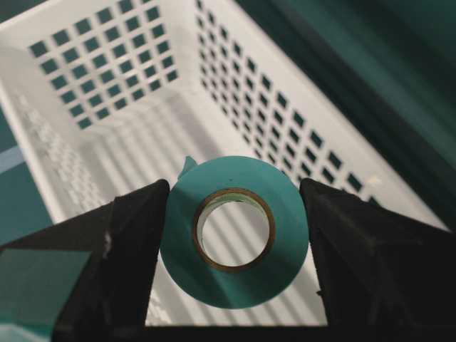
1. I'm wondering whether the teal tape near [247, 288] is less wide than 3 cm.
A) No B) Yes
A)
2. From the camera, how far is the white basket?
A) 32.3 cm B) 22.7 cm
A)
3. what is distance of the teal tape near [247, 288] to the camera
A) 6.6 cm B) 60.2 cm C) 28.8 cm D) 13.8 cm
D)
